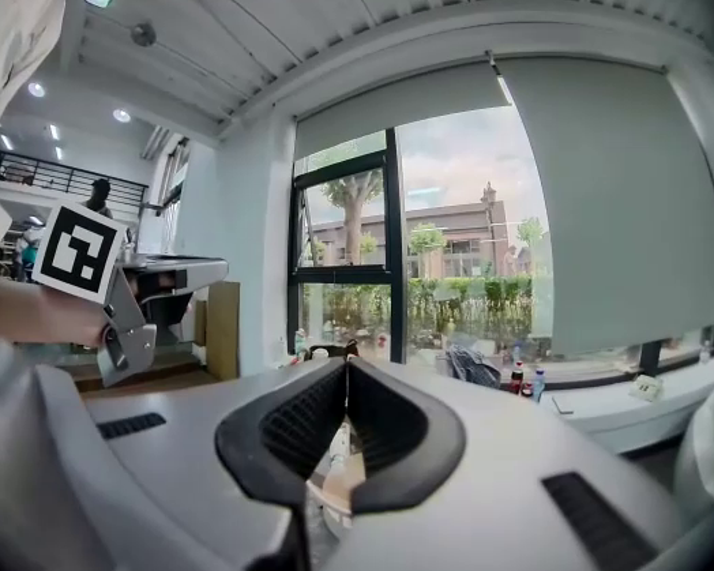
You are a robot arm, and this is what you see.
(1) Let me know the depth of pixel (463, 161). In meters, please. Digits only.
Solution: 1.02
(2) How far apart are pixel (350, 161) and pixel (463, 161) in real space, point to point? In meters, please. Digits only.
Solution: 0.82
(3) Work out how far pixel (252, 158) is from the camera's viewpoint. In meters, please. Digits only.
Solution: 1.53
(4) Find the distance between pixel (305, 255) and the camera. In meters, please. Digits only.
Solution: 1.72
(5) For pixel (429, 211) and pixel (350, 161), which is farther from the camera?
Solution: pixel (350, 161)
